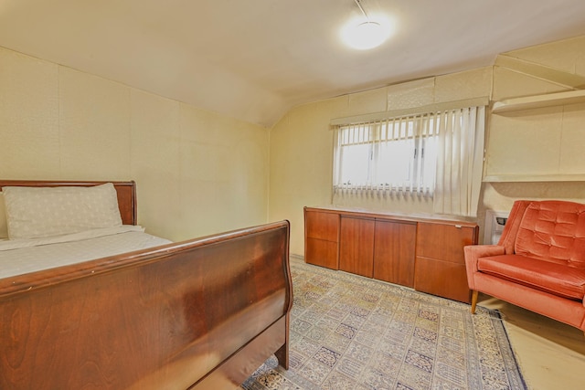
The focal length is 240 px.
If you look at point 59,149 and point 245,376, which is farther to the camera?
point 59,149

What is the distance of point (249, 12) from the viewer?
73.6 inches

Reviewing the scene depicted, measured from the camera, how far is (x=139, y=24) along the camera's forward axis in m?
1.99

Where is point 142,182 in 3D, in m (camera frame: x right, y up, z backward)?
(-1.75, 0.15, -2.74)

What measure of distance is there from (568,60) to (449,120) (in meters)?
0.99

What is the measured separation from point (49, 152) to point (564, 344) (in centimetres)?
447

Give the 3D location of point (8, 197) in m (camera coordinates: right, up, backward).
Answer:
(-2.15, -0.02, -1.78)

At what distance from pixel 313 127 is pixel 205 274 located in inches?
126

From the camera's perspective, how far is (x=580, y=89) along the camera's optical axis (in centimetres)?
215

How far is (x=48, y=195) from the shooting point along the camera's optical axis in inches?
75.8

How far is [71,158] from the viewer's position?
225cm

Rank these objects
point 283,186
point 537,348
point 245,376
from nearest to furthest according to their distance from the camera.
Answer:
point 245,376, point 537,348, point 283,186

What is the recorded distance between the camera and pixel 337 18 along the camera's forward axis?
6.30ft

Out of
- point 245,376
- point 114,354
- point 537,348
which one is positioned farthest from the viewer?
point 537,348

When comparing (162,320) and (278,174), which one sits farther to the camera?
(278,174)

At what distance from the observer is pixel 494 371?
149 centimetres

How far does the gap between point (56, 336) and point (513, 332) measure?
9.21 ft

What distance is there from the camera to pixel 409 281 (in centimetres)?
267

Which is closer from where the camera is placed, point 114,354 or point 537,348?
point 114,354

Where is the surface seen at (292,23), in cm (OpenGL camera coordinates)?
(0, 145, -199)

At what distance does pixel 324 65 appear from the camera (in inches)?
106

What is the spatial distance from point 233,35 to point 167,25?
545mm

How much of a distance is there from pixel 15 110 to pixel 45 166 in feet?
1.57
